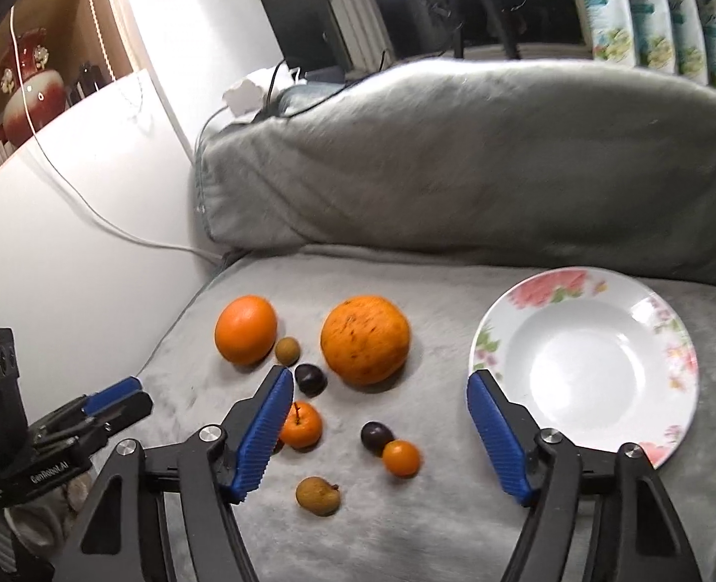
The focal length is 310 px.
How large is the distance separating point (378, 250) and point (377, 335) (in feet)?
0.569

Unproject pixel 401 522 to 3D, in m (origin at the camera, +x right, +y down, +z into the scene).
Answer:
(0.025, 0.146, 0.154)

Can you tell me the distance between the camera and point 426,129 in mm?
225

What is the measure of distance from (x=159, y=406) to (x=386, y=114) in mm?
402

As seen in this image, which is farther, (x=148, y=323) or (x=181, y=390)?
(x=148, y=323)

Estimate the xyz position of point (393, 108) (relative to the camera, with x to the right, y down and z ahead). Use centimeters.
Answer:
(2.8, -15.5, 22.9)

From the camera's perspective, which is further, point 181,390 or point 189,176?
point 189,176

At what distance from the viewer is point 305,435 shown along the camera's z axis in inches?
8.29

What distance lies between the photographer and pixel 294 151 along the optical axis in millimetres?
313

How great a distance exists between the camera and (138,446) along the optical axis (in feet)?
0.208

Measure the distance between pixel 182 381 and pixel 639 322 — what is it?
0.473m

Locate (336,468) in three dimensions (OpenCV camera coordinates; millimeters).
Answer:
(-17, 129, 200)

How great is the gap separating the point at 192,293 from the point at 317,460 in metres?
0.381

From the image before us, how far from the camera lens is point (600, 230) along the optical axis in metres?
0.207

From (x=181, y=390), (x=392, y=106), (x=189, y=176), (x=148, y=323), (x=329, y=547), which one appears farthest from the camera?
(x=189, y=176)

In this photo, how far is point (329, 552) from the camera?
149 mm

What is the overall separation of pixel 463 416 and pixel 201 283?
0.458 meters

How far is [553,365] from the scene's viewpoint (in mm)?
192

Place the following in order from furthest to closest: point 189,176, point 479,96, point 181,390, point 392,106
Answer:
1. point 189,176
2. point 181,390
3. point 392,106
4. point 479,96

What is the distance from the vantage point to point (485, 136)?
0.672 feet

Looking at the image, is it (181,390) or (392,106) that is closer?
(392,106)

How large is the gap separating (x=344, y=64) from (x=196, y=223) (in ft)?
2.472

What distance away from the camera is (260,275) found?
434mm
